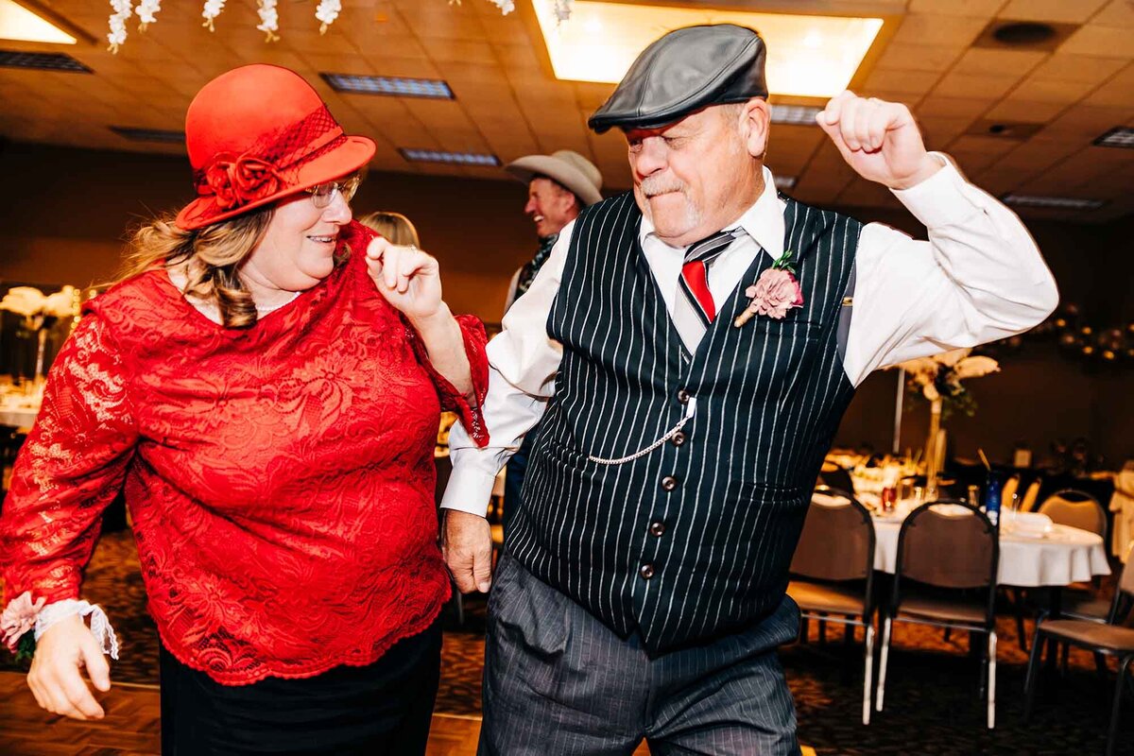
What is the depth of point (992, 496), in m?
4.797
